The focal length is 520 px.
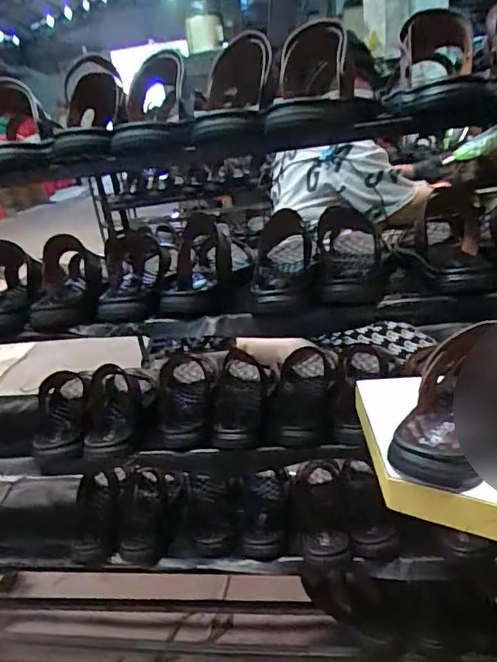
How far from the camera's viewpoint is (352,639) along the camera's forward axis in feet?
3.328

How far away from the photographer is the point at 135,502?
1054mm

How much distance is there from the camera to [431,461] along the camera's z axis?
450 millimetres

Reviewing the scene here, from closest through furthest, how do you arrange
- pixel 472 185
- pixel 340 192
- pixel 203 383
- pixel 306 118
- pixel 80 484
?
1. pixel 306 118
2. pixel 203 383
3. pixel 80 484
4. pixel 340 192
5. pixel 472 185

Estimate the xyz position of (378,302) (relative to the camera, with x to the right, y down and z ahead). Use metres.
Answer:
(0.172, -0.037, 0.682)

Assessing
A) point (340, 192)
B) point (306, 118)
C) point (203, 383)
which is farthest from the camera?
point (340, 192)

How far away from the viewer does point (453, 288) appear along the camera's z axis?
0.679 meters

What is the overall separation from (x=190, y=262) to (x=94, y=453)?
0.359m

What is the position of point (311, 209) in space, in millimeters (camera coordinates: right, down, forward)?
(169, -328, 1396)

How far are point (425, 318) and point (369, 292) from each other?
0.100m

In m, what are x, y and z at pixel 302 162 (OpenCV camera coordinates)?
(0.139, -0.434, 1.334)

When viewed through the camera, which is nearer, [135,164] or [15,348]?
[135,164]

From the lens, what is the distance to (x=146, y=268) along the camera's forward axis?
947 mm

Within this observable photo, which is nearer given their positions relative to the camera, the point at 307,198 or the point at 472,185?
the point at 307,198

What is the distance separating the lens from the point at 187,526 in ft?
3.220

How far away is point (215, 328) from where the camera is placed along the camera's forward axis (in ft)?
2.395

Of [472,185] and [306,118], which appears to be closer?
[306,118]

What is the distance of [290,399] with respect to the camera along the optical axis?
910 mm

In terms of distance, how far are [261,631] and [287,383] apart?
61.0cm

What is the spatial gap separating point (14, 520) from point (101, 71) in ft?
2.912

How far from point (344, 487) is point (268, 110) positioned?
0.702m

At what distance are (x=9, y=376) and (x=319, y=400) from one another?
2.234m

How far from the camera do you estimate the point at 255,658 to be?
3.498 ft
